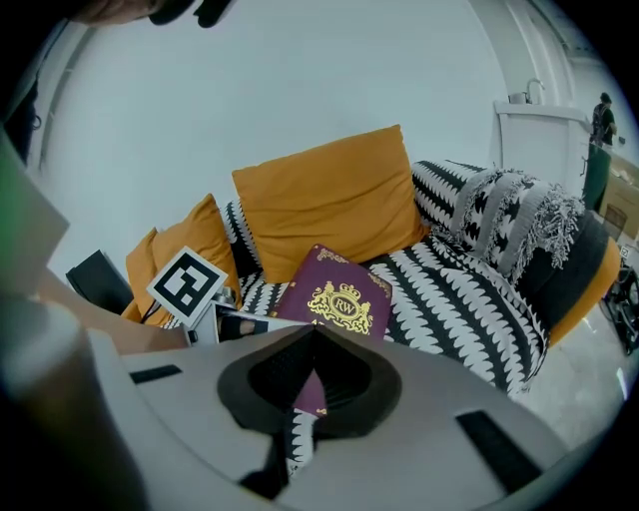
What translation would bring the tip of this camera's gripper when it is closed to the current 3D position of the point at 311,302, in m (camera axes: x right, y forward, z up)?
(0.000, 0.081, -0.011)

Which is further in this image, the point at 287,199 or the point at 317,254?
the point at 287,199

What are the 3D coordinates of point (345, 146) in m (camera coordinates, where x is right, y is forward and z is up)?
(0.082, 0.357, 0.296)

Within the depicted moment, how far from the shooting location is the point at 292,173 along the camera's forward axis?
1.205 ft

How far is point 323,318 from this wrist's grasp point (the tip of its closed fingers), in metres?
0.08

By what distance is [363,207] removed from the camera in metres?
0.37

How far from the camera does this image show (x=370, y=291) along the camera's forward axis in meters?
0.21

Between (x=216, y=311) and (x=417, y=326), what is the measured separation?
28.1 centimetres

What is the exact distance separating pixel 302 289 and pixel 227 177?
24.10 inches

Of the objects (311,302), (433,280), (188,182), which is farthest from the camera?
(188,182)

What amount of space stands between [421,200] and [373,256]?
0.784 feet

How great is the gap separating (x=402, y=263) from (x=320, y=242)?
0.21 metres

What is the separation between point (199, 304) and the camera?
0.376ft

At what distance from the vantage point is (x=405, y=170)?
35.1 centimetres

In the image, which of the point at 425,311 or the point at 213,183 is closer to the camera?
the point at 425,311

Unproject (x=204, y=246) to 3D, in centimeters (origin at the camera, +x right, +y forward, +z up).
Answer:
(-33.4, 38.7, 2.2)

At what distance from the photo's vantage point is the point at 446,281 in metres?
0.23

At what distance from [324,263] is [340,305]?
0.211 ft

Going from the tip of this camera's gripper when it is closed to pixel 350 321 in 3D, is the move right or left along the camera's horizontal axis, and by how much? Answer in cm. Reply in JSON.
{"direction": "right", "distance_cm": 5.2}

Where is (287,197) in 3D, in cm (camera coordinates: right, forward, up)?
(-7.7, 37.6, 14.9)

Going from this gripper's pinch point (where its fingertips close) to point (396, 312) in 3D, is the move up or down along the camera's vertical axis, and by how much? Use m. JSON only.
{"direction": "down", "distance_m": 0.052}

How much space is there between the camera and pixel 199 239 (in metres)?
0.38

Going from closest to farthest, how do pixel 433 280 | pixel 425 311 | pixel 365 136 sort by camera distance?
pixel 425 311 < pixel 433 280 < pixel 365 136

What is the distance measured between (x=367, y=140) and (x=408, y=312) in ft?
1.45

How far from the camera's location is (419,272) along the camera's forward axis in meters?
0.28

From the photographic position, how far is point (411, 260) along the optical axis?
12.22 inches

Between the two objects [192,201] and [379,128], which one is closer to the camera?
[379,128]
